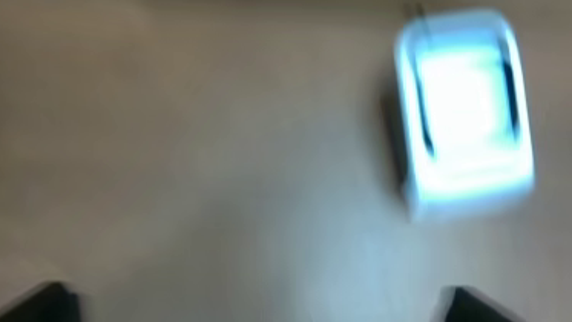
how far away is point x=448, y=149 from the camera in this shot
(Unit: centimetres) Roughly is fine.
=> Roughly 37 centimetres.
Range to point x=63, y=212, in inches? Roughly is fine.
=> Estimated at 16 inches.
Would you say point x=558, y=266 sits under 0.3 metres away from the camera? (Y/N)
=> N
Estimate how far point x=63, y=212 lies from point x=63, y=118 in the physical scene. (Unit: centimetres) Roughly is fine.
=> It comes to 8 centimetres.
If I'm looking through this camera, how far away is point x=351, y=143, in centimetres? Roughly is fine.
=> About 44 centimetres.
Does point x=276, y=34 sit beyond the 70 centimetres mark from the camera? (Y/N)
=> N
